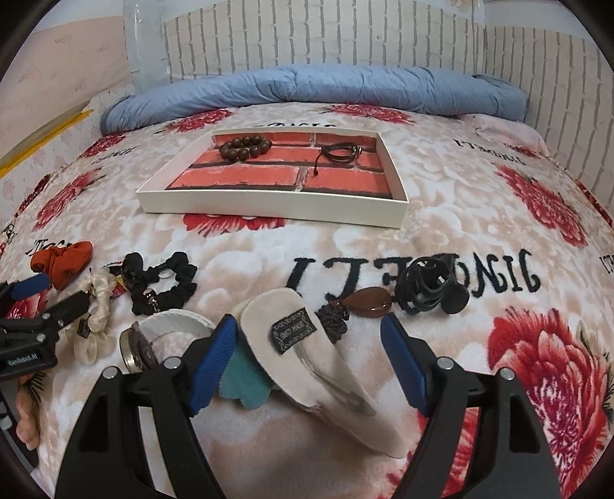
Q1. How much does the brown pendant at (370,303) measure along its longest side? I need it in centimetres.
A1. I make the brown pendant at (370,303) about 3.9 centimetres.

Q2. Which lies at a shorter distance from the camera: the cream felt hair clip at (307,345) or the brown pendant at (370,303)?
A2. The cream felt hair clip is in front.

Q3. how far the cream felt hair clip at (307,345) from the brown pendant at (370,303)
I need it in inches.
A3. 2.6 inches or so.

